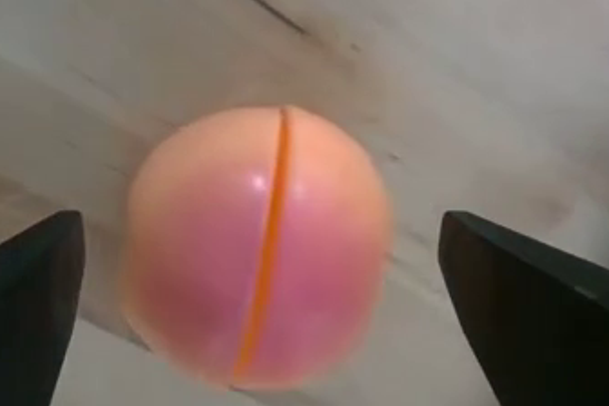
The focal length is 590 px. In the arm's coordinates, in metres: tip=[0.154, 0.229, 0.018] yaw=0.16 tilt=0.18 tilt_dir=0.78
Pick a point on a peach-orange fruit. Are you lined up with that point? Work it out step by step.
Peach-orange fruit: pixel (258, 247)
Spot straight below the gripper: (280, 234)
Gap right in the picture ≈ -0.006 m
Gap up in the picture ≈ 0.001 m
Picture right, in the arm's axes = (cos(yaw), sin(yaw)) = (cos(0.16), sin(0.16)) = (0.987, 0.159)
Picture up, in the arm's axes = (-sin(yaw), cos(yaw)) = (-0.159, 0.987)
Move = gap right × picture right + gap up × picture up = -0.006 × (0.987, 0.159) + 0.001 × (-0.159, 0.987) = (-0.006, 0.000) m
New position = tip + move = (0.154, 0.229) + (-0.006, 0.000) = (0.148, 0.229) m
Distance to move = √((-0.006)² + 0.000²) = 0.006 m
Lined up (within 0.02 m)? 0.006 < 0.02, so yes
